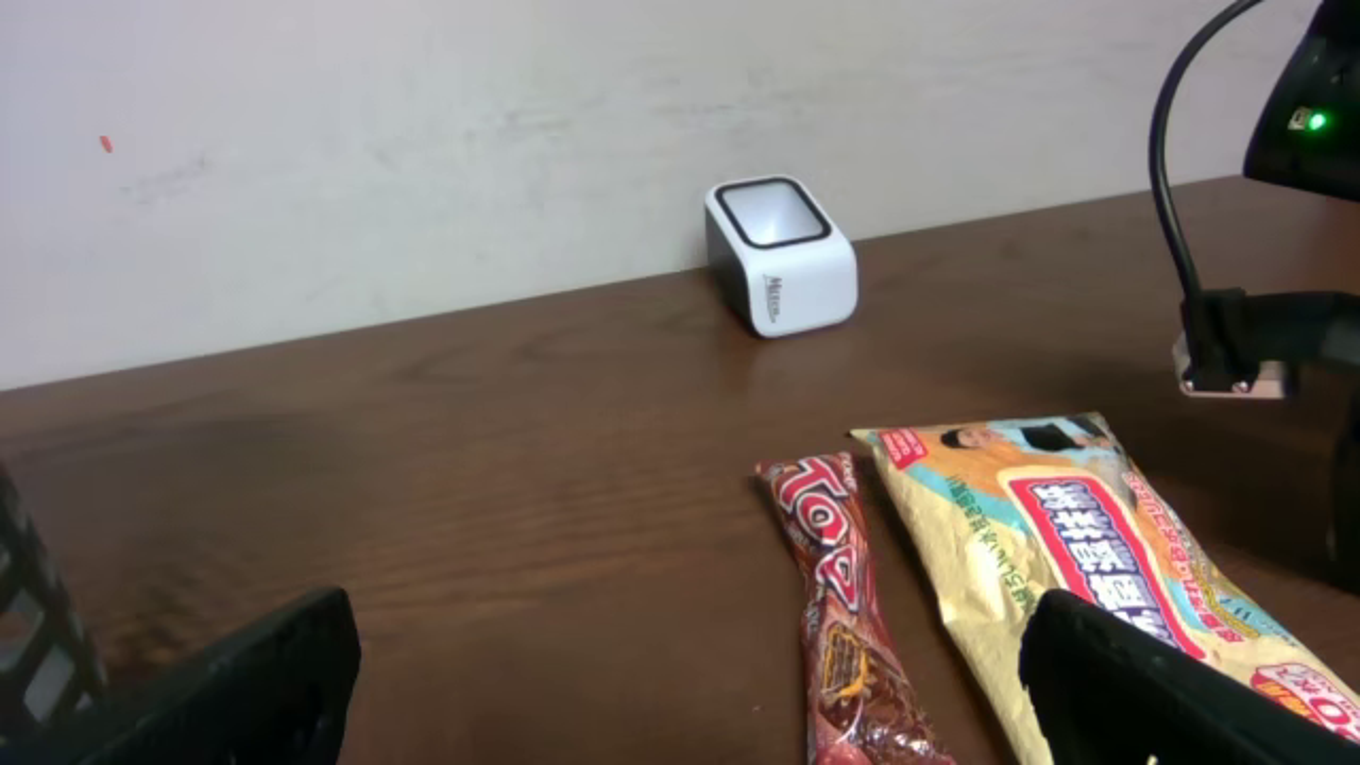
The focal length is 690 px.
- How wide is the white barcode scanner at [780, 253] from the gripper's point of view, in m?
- About 0.107 m
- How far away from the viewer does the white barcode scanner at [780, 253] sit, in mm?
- About 501 mm
